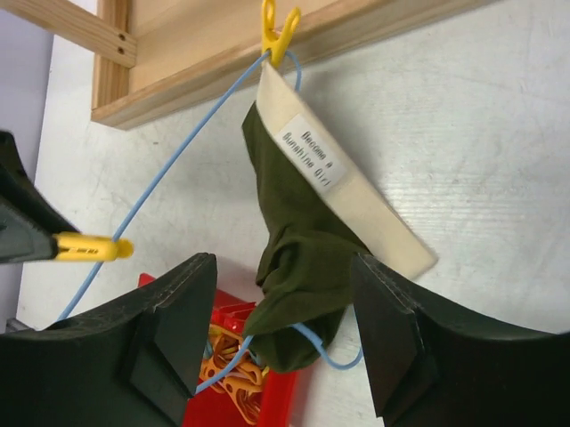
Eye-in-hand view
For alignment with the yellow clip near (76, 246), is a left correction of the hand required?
Yes
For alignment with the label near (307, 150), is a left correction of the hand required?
No
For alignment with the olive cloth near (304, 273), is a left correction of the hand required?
No
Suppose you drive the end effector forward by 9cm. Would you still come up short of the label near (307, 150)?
Yes
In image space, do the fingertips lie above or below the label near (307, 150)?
Below
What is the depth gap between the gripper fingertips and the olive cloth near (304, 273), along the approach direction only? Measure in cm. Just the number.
4.7
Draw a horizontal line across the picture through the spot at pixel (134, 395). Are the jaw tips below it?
No
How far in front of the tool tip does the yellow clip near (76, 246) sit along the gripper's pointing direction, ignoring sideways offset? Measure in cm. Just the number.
3.9
